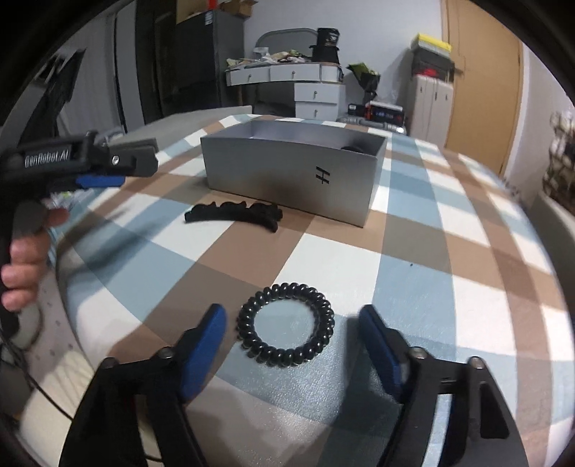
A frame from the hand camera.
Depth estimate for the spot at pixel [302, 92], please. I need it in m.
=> 1.354 metres
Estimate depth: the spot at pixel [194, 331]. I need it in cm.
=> 8.3 centimetres
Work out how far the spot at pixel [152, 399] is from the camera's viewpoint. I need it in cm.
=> 4.5 centimetres
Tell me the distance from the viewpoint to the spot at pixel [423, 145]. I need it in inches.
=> 17.4 inches
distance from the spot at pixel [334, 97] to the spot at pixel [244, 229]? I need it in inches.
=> 63.4 inches
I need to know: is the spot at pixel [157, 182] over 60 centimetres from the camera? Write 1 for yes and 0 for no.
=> 0
